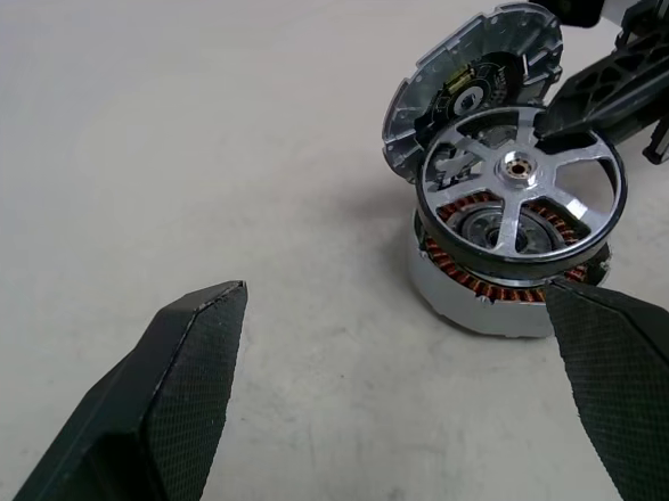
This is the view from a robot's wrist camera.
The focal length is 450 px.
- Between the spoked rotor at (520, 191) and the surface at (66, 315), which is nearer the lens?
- the spoked rotor at (520, 191)
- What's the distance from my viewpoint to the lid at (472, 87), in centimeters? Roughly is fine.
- approx. 15 centimeters
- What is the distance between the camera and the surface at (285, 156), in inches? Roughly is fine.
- approx. 11 inches
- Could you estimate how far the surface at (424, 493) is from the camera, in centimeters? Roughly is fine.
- approx. 15 centimeters
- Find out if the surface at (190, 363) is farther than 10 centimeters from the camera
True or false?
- false
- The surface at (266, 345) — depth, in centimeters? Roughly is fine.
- approx. 19 centimeters
